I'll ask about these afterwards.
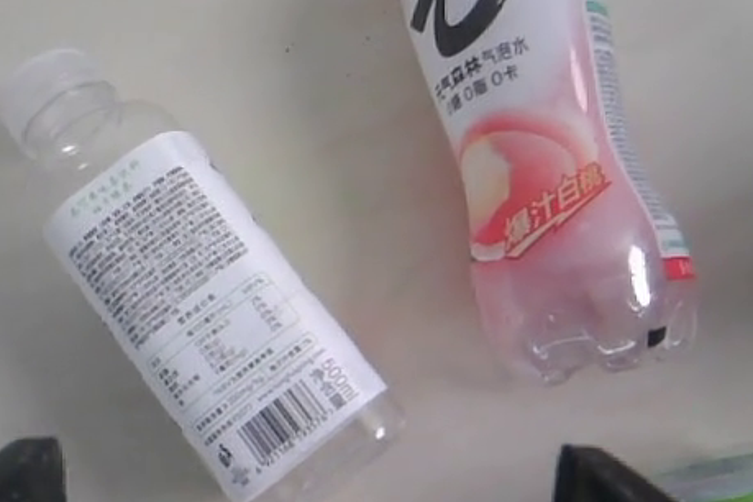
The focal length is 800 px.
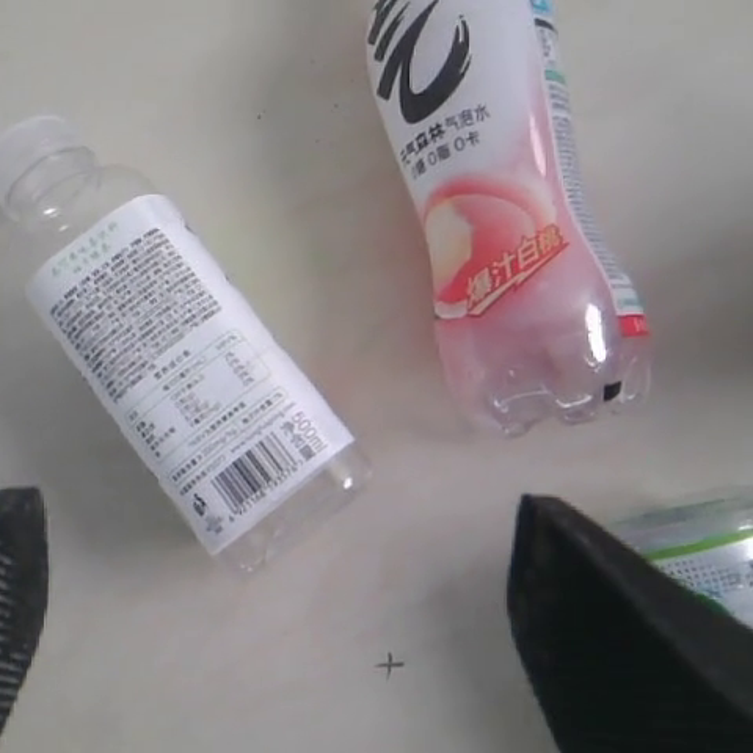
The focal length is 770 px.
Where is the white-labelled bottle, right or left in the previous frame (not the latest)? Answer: left
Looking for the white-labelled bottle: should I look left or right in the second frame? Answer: left
